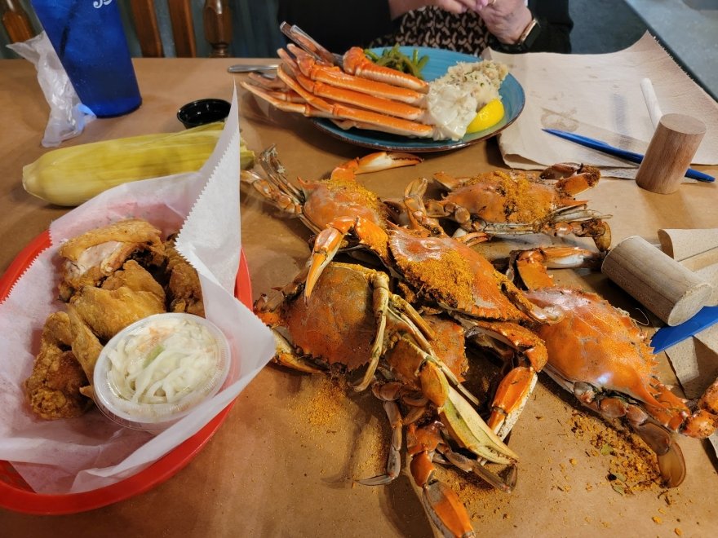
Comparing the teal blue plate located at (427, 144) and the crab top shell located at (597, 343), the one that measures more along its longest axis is the teal blue plate.
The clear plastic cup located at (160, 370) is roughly 3.7 in across.
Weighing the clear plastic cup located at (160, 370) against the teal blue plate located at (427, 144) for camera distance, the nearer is the clear plastic cup.
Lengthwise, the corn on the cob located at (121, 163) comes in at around 8.6 in.
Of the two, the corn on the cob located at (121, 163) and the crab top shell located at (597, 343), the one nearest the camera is the crab top shell.
